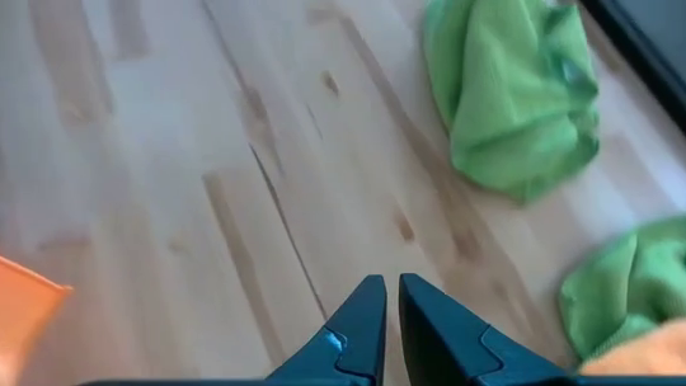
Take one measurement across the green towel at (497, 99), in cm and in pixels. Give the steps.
Actual size: about 13.0 cm
Edges: (436, 101), (593, 98)
Apparent size = sqrt((593 - 436)^2 + (101 - 98)^2) = 157 px
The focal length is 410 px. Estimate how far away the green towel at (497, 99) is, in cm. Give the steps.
Distance from the camera = focal length * actual size / apparent size = 410 * 13.0 / 157 = 33.9 cm
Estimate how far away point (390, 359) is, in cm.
28.3
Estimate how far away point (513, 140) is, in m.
0.309
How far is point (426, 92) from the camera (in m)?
0.362
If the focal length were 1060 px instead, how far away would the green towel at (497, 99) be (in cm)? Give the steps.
Distance from the camera = focal length * actual size / apparent size = 1060 * 13.0 / 157 = 87.8 cm
